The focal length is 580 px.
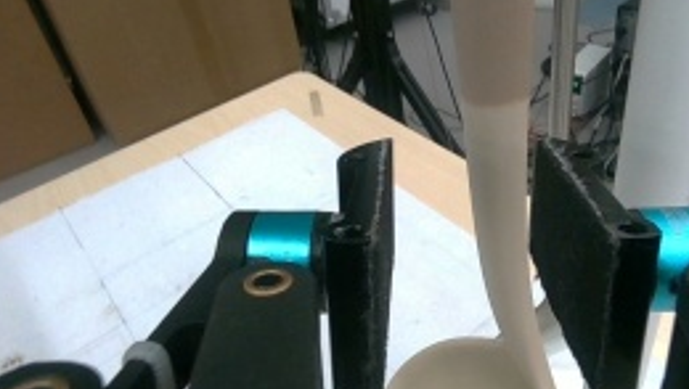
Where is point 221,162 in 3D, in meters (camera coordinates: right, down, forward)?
(-0.130, -0.035, 0.637)

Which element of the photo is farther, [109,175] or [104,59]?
[104,59]

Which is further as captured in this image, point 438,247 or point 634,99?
point 438,247

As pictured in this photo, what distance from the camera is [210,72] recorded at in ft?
6.730

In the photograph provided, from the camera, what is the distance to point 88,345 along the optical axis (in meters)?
0.467

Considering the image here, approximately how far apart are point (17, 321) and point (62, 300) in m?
0.035

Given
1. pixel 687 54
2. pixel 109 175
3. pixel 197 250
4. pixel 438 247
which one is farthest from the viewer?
pixel 109 175

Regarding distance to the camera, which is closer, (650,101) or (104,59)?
(650,101)

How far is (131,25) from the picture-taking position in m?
1.834

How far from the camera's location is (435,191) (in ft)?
1.827

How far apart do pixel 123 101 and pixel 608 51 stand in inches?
60.95

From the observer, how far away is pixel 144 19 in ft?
6.056

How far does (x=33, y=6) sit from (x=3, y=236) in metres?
1.460

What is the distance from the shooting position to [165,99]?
78.81 inches

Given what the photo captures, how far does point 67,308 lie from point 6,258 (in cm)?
11.3

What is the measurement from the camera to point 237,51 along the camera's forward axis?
6.814 ft

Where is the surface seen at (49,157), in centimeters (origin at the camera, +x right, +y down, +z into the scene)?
(-94.5, -12.3, 196.0)

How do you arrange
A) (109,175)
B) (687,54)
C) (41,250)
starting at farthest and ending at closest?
(109,175) → (41,250) → (687,54)

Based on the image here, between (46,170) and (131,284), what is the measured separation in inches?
63.48

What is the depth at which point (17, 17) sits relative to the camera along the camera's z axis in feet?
5.702

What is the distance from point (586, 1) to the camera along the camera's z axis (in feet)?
7.742

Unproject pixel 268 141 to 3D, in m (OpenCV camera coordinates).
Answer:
(-0.082, -0.060, 0.653)

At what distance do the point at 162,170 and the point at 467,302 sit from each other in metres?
0.374
